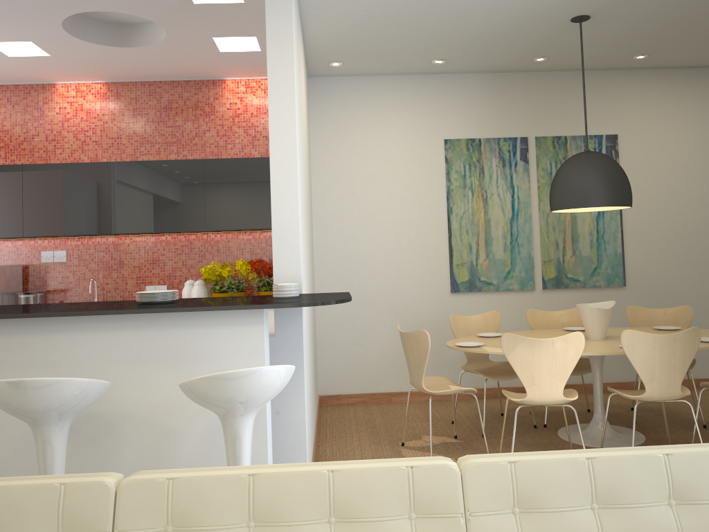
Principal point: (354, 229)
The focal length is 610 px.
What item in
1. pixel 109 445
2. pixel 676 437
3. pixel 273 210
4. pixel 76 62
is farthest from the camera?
pixel 76 62

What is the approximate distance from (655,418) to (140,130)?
5.27 metres

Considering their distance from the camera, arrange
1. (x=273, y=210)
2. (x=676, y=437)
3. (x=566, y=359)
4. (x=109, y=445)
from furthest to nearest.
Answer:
(x=676, y=437) > (x=566, y=359) > (x=273, y=210) > (x=109, y=445)

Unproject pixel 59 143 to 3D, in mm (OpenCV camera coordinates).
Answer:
(-2839, -834, 5893)

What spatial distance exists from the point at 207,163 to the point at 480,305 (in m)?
2.92

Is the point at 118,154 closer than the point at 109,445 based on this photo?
No

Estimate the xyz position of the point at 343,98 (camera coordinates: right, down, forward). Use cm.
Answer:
(-11, -129, 602)

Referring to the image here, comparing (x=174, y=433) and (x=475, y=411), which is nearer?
(x=174, y=433)

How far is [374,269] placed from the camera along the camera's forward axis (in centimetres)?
595

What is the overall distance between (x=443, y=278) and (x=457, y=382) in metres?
1.02

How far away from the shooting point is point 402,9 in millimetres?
4465

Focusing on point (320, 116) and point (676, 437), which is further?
point (320, 116)

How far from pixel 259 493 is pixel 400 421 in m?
4.02

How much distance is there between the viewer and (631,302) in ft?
19.8

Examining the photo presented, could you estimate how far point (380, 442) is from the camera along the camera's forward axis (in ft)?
15.3

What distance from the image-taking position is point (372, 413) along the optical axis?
5532mm

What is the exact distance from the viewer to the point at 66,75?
571 centimetres

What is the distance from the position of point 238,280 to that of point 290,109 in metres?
2.48

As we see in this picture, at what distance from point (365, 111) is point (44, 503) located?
5042 mm

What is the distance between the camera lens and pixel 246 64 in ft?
18.4

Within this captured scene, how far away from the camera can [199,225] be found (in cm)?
555

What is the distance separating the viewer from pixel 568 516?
1.39 m

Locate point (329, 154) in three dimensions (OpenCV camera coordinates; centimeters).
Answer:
(-24, -73, 598)
